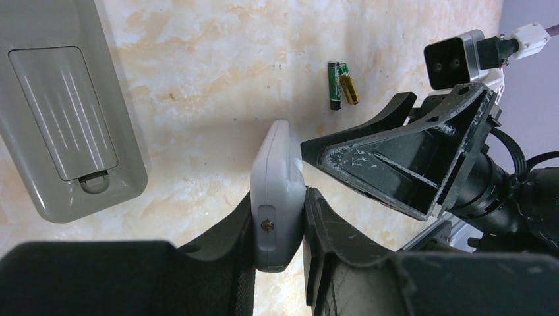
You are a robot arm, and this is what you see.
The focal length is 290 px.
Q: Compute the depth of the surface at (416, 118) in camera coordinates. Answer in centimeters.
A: ~24.0 cm
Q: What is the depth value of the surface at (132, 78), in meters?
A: ~0.157 m
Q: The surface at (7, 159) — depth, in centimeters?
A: ~13.0 cm
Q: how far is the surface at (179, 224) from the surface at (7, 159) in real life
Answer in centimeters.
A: ~9.5 cm
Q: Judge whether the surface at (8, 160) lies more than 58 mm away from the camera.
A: yes
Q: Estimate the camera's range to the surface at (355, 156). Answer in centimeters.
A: ~18.4 cm
